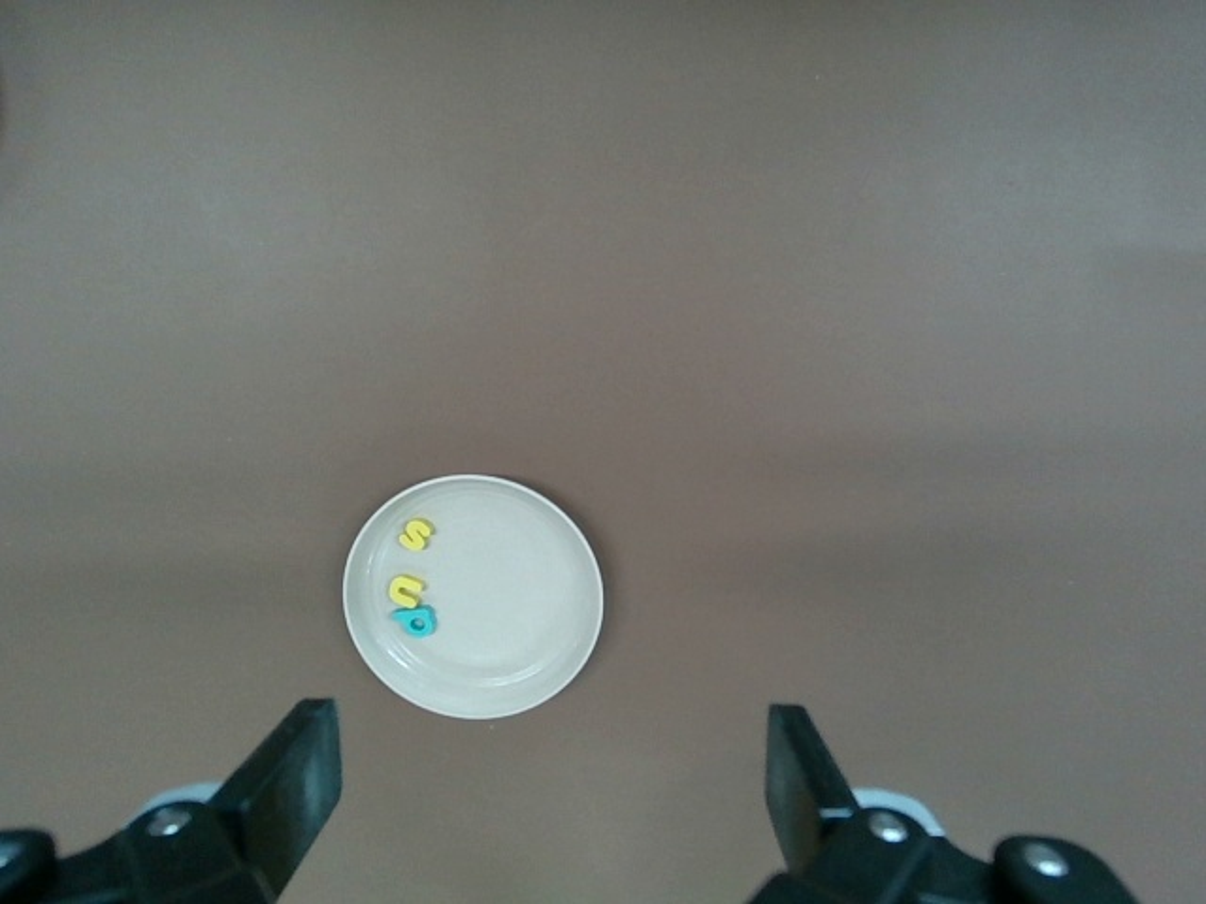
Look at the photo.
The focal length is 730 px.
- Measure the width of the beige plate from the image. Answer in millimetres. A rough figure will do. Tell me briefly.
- The estimated width of the beige plate is 199 mm.
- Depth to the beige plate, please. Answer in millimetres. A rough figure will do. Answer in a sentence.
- The z-distance from the camera to the beige plate is 579 mm.
